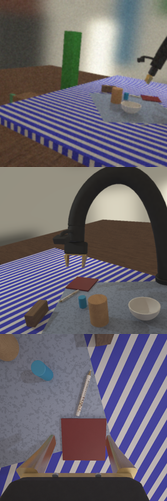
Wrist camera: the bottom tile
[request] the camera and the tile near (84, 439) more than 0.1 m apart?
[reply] yes
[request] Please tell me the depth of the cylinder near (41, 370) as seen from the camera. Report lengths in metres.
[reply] 0.167 m
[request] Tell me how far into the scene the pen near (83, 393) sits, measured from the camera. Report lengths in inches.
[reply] 7.8 in
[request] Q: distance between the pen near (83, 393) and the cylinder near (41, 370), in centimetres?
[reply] 8.9 cm
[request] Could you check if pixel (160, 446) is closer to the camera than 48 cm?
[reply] yes
